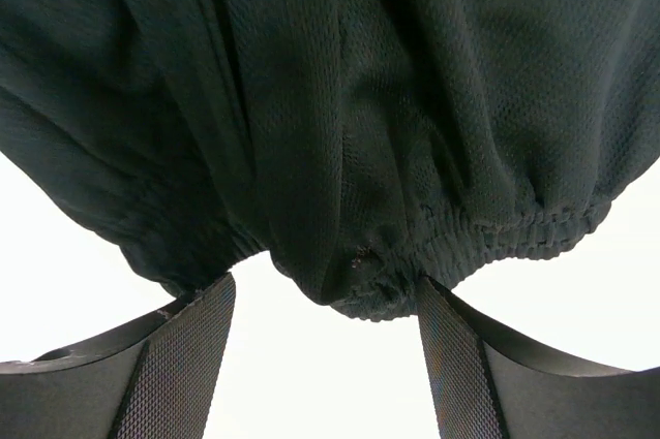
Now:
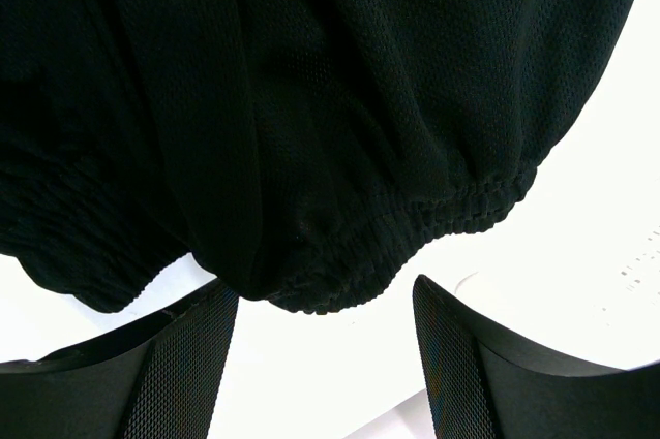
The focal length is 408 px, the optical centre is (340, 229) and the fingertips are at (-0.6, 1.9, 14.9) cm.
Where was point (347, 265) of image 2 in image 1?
[406, 277]
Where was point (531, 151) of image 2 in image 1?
[605, 185]
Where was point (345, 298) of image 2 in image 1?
[400, 308]
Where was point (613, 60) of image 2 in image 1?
out of view
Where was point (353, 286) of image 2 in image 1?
[409, 298]
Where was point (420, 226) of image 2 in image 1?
[481, 248]
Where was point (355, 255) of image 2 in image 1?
[414, 269]
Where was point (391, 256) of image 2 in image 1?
[449, 273]
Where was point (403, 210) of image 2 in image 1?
[466, 231]
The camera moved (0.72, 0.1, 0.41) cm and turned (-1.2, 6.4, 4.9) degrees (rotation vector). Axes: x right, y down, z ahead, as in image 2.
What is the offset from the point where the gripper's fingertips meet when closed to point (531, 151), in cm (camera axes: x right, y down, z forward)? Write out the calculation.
Same point in image 1: (605, 185)
Lens distortion: too large to triangulate
Estimated depth ~ 12.9 cm
Right of the camera = (x - centre x) * depth / focal length = (531 - 340) * 12.9 / 408 = 6.0 cm
Down from the camera = (y - centre y) * depth / focal length = (151 - 229) * 12.9 / 408 = -2.5 cm
From the fingertips = (right, down, depth) - fingertips = (6.0, -2.5, 12.9) - (-0.6, 1.9, 14.9) = (6.6, -4.4, -2.0) cm
Would closing now pinch that exact spot? no
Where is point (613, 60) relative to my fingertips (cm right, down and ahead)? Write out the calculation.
Same point in image 1: out of view, so can't triangulate
Estimated depth ~ 22.0 cm
Right of the camera ~ 15.0 cm
Down from the camera ~ -9.3 cm
From the fingertips = (right, down, depth) - fingertips = (15.0, -9.3, 22.0) - (-0.6, 1.9, 14.9) = (15.6, -11.2, 7.1) cm
Would closing now pinch that exact spot? no
